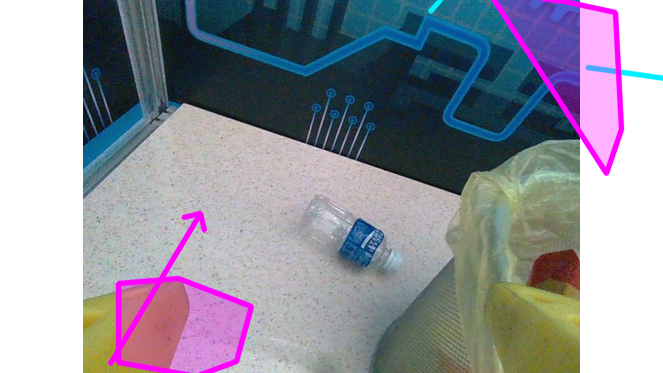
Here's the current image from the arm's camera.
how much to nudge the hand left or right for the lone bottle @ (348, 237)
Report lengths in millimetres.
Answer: right by 19 millimeters
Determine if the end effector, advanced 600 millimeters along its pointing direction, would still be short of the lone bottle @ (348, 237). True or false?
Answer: false
